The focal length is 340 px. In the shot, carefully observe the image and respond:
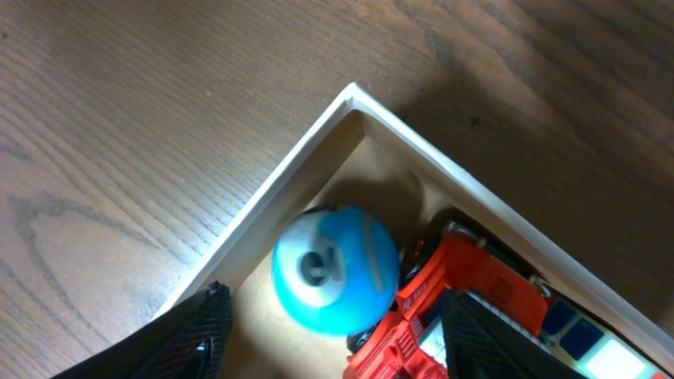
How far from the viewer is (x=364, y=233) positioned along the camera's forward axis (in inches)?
5.58

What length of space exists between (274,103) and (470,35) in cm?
11.5

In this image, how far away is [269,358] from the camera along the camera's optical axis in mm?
205

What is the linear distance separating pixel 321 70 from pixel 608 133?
0.514 ft

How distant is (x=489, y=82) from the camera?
0.18m

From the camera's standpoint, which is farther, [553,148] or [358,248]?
[553,148]

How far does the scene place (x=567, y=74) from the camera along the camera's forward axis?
0.18 meters

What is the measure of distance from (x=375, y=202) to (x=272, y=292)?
81mm

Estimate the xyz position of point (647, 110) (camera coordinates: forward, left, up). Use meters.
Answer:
(0.174, -0.161, 0.040)

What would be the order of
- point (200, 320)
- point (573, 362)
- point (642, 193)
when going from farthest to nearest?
point (642, 193)
point (573, 362)
point (200, 320)

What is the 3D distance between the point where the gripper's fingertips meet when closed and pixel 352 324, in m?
0.05

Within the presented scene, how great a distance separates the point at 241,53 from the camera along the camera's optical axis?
20.1 cm

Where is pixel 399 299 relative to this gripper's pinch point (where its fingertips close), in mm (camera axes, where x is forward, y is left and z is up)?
(49, -28, -12)

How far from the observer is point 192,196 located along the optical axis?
20.8cm

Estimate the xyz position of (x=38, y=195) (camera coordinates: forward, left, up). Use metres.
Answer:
(0.222, 0.194, -0.005)

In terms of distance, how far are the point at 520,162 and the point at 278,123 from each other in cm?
13.6

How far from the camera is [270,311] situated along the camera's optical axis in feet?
0.67

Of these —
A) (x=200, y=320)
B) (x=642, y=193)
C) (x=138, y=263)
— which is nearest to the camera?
(x=200, y=320)

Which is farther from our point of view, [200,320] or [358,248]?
[358,248]

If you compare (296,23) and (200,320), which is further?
(296,23)

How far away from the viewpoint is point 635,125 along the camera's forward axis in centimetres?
17.5

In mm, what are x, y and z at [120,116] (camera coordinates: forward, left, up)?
(213, 134, 45)

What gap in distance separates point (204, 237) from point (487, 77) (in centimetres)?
18.7

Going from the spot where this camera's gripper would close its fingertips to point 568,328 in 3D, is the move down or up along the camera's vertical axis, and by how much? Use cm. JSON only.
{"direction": "down", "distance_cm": 2.2}

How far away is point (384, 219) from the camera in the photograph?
7.61 inches

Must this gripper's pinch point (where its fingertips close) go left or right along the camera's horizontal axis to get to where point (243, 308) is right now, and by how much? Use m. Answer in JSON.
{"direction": "left", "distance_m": 0.054}
